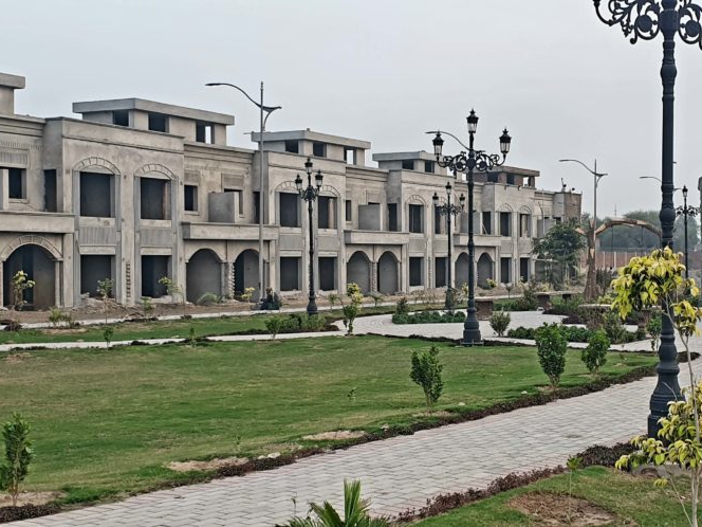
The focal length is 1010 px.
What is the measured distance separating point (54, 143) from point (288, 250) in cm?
1607

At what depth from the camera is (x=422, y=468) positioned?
37.6 ft

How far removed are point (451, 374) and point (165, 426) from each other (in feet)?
26.9

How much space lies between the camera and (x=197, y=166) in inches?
2060

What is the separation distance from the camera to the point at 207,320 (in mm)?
39638

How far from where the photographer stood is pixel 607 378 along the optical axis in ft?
63.7

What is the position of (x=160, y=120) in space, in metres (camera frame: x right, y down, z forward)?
(-9.66, -7.27, 51.74)

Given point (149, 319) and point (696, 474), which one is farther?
point (149, 319)

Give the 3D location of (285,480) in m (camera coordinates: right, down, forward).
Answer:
(-0.70, 2.34, 10.88)

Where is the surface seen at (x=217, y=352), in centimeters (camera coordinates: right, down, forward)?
(-359, 241, 2738)

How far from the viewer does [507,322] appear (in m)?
30.6

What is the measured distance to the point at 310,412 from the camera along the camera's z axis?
53.2 feet

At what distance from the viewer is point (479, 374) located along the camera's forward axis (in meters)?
21.5

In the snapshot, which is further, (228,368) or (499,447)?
(228,368)

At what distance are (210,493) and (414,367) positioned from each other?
6076 millimetres

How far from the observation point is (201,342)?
96.6 feet

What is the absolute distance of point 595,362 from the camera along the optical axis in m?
19.8

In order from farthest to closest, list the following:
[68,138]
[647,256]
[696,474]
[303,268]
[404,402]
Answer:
[303,268], [68,138], [404,402], [647,256], [696,474]

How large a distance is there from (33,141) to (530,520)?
127ft

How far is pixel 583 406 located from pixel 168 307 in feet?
109

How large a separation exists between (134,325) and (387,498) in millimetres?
27576

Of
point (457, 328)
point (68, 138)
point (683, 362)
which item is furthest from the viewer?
point (68, 138)

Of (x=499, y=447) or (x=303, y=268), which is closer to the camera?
(x=499, y=447)
